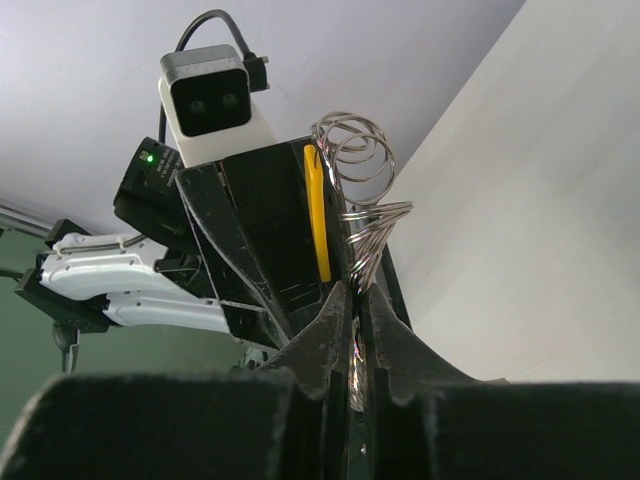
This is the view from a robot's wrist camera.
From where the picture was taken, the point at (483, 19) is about 61.6 centimeters away.
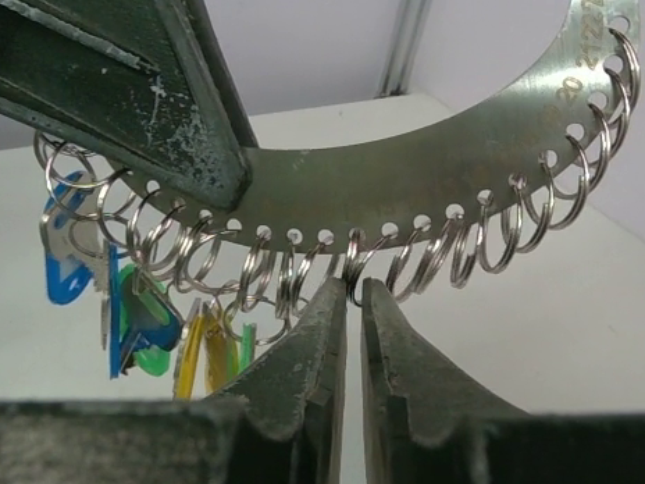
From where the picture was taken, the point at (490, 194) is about 13.3 centimeters away.
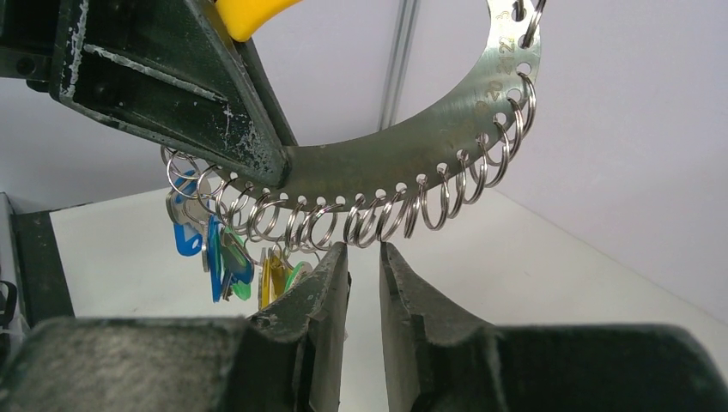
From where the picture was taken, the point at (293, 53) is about 68.9 centimeters away.
